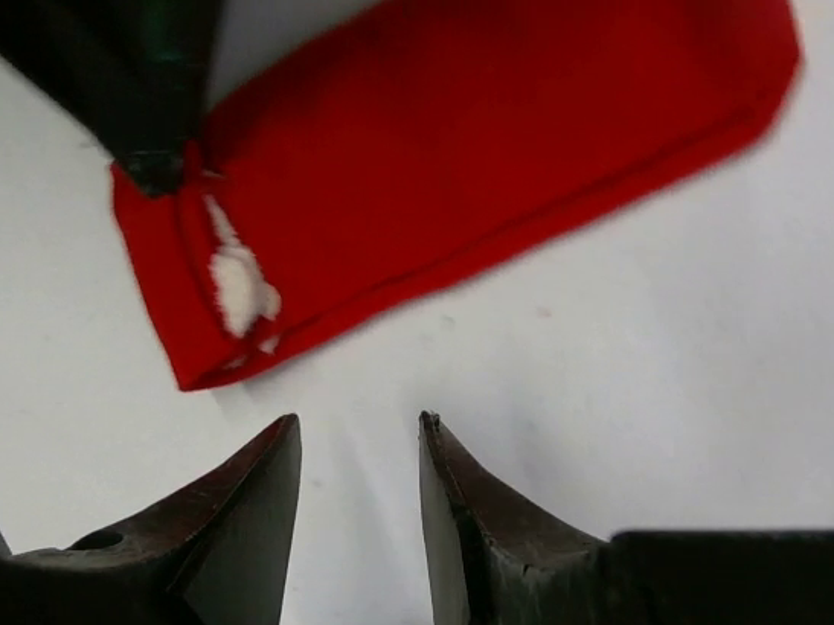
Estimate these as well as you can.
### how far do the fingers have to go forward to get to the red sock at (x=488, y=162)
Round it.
9 centimeters.

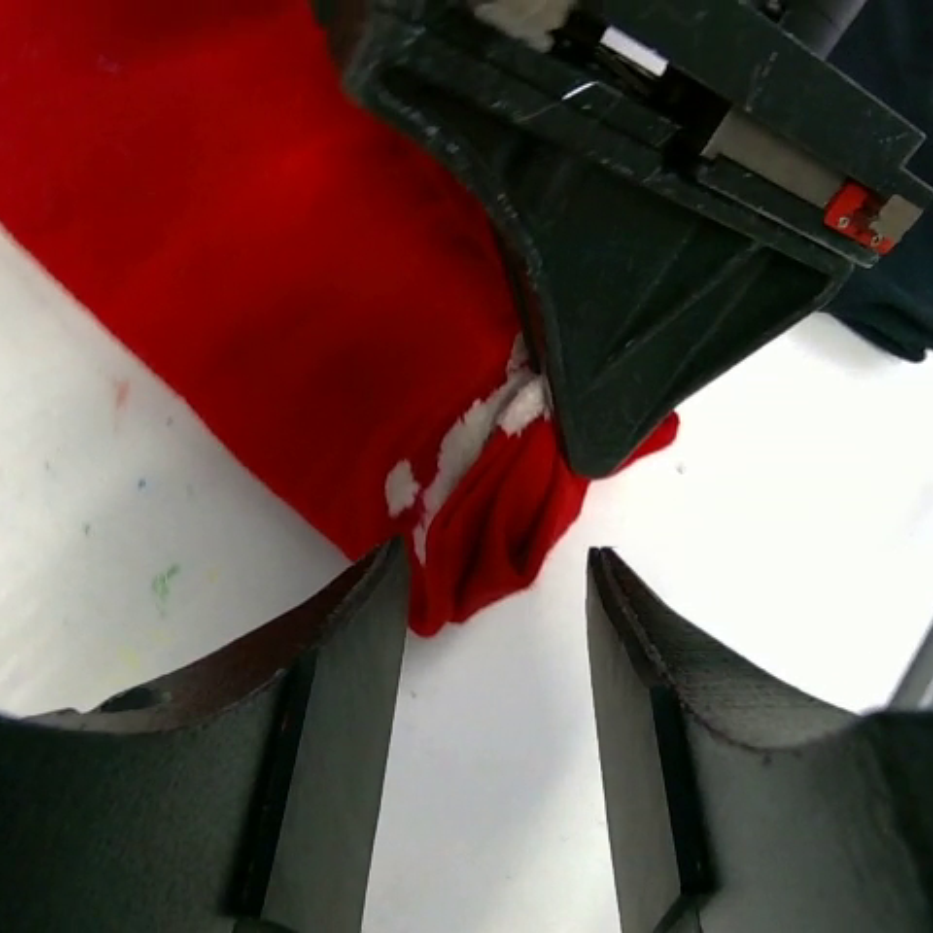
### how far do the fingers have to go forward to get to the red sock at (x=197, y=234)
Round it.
5 centimeters.

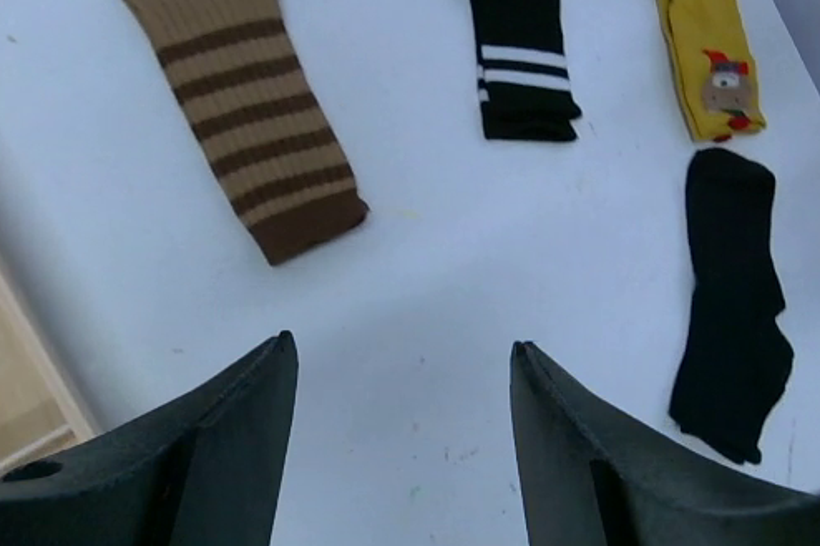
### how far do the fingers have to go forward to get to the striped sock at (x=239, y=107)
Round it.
24 centimeters.

